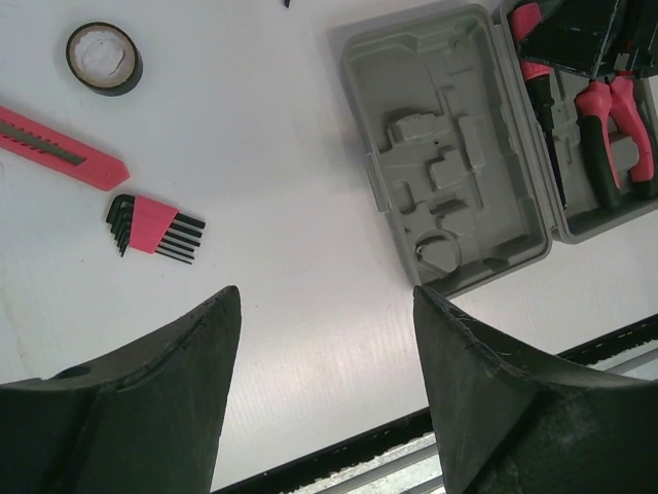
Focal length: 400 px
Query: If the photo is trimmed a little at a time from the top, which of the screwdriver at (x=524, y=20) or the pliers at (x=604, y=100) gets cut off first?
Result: the screwdriver
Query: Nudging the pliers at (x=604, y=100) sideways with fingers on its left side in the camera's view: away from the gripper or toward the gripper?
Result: away from the gripper
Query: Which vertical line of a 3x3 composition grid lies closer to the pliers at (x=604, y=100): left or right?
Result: right
